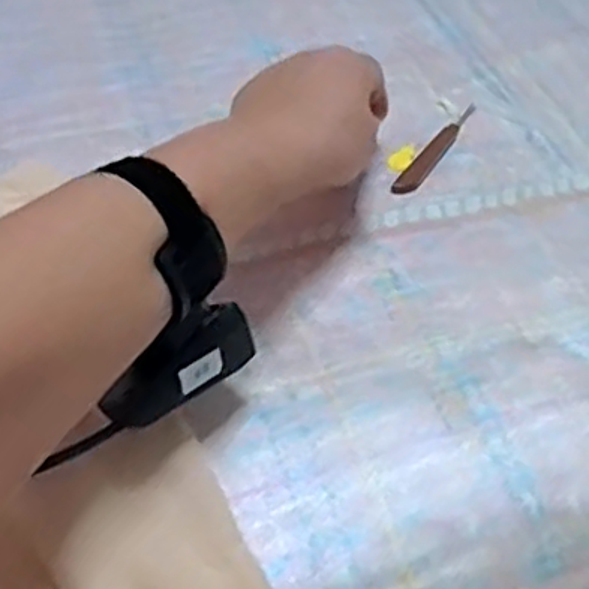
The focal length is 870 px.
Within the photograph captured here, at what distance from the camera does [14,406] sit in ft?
0.87

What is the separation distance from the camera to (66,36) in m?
0.65

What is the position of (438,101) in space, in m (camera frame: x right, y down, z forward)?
(0.100, -0.134, 0.603)

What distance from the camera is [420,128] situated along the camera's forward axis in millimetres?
579

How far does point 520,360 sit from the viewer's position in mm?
457

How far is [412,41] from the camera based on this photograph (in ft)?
2.15

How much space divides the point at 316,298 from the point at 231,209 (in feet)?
0.37

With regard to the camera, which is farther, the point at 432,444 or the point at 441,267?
the point at 441,267

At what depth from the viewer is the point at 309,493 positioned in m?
0.40

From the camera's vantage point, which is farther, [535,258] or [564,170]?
[564,170]

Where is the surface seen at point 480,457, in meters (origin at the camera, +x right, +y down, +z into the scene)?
(0.090, 0.079, 0.417)

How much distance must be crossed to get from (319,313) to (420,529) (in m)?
0.13

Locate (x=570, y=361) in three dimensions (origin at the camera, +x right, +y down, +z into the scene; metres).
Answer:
(0.148, 0.036, 0.463)

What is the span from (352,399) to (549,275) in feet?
0.49

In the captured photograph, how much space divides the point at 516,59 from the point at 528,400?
1.005 ft

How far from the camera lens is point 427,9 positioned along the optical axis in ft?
2.26

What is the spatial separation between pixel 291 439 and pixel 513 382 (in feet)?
0.40

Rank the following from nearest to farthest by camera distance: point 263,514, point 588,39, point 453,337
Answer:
1. point 263,514
2. point 453,337
3. point 588,39

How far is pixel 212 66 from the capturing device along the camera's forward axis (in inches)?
24.67

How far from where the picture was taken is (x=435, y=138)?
0.57 meters

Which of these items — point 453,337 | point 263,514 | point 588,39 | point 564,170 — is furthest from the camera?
point 588,39

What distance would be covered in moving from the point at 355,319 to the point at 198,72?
0.829 ft

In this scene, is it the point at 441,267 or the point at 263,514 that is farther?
the point at 441,267
